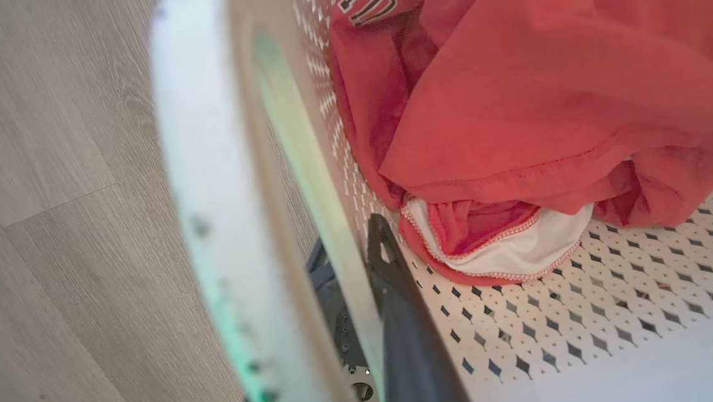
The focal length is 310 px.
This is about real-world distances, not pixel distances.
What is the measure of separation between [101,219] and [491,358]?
486 mm

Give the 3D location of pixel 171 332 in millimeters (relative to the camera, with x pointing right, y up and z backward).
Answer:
(-276, -196, -472)

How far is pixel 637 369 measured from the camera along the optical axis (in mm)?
119

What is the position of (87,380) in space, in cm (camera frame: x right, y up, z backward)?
(-43.1, -28.8, -49.8)

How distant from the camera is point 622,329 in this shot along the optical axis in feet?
0.436

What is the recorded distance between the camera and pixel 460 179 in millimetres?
127

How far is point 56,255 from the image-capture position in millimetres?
427

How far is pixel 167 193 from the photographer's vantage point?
402mm

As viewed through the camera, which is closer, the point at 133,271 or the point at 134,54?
the point at 134,54

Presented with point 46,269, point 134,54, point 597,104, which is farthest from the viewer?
point 46,269

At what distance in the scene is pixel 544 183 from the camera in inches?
5.01

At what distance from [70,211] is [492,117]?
0.523 m

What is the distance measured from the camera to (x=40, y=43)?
343mm

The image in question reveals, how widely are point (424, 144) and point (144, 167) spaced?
0.402 metres

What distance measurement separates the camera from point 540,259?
0.157 meters

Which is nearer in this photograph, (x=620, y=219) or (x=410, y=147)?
(x=410, y=147)

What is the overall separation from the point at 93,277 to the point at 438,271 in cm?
50.4
